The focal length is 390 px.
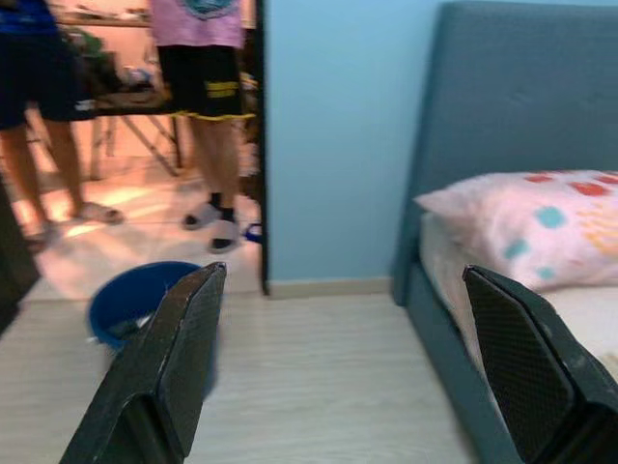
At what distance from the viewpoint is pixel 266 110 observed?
999 millimetres

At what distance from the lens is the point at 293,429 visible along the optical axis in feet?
3.049

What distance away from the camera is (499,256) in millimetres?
672

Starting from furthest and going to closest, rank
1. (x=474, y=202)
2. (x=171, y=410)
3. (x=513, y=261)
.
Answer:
1. (x=474, y=202)
2. (x=513, y=261)
3. (x=171, y=410)

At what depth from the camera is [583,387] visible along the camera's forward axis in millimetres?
66

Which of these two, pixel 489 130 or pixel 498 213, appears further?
pixel 489 130

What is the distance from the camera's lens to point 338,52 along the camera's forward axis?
3.092ft

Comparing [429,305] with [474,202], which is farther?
[429,305]

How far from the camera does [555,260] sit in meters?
0.642

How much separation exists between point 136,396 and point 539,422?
74 millimetres

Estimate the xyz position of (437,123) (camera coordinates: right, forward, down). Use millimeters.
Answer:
(313, 969, -260)

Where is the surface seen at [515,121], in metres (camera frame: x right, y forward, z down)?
(0.516, 0.994, -0.272)

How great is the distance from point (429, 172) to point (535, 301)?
3.278 feet

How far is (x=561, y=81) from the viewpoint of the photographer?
95.8 centimetres

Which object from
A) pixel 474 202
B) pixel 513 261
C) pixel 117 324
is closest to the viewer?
pixel 513 261

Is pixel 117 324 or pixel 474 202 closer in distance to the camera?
pixel 474 202

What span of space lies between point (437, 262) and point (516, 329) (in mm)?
920

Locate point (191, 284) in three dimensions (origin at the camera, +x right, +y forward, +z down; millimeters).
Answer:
(-27, 91, 13)

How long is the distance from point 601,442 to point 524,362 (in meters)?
0.018

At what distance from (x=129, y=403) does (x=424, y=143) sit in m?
1.041

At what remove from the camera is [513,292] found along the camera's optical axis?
0.090 m

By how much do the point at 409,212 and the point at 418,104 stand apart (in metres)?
0.294

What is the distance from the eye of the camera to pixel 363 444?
90.4 centimetres
